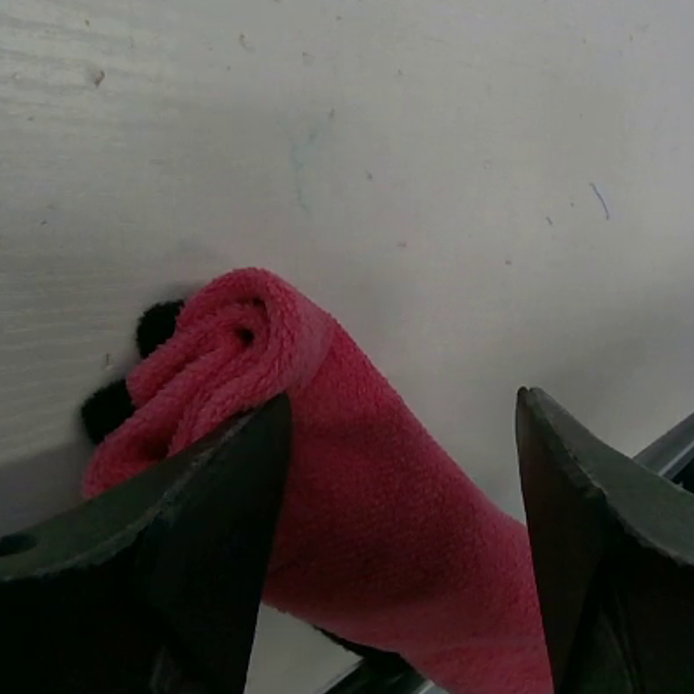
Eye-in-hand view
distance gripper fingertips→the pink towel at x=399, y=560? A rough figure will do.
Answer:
~4cm
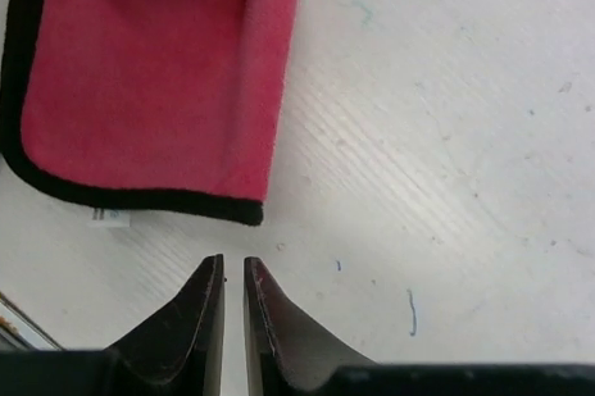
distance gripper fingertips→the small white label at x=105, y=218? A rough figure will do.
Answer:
~12cm
